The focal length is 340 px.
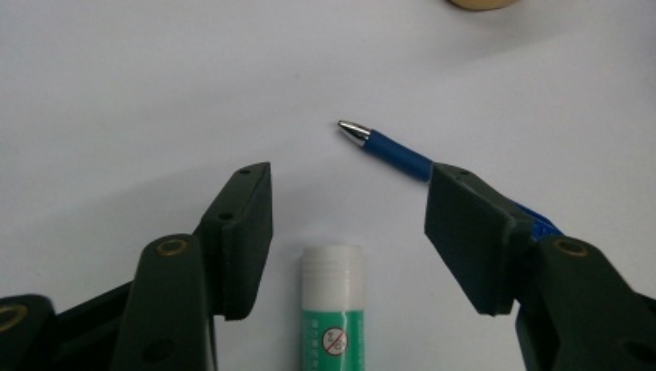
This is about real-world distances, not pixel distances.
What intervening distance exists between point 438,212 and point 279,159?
0.09 m

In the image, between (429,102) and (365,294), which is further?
(429,102)

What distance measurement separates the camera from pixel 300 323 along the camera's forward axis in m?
0.15

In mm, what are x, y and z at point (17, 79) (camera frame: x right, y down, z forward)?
(-129, -44, 139)

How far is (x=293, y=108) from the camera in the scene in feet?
0.55

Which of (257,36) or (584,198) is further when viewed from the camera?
(584,198)

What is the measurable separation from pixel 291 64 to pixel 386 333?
0.14 m

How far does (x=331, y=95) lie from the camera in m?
0.18

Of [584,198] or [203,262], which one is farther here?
[584,198]

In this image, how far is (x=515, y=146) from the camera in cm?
20.1

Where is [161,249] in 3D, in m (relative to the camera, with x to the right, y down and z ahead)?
(-0.033, 0.013, 0.066)

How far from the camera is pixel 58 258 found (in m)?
0.13

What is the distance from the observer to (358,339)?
129 millimetres

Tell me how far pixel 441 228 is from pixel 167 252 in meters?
0.07

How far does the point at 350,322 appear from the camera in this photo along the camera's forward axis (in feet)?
0.42

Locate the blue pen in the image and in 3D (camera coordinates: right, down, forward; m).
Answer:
(395, 152), at (0.034, -0.017, 0.168)

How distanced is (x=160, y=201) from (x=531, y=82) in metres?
0.23

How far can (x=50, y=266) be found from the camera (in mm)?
127
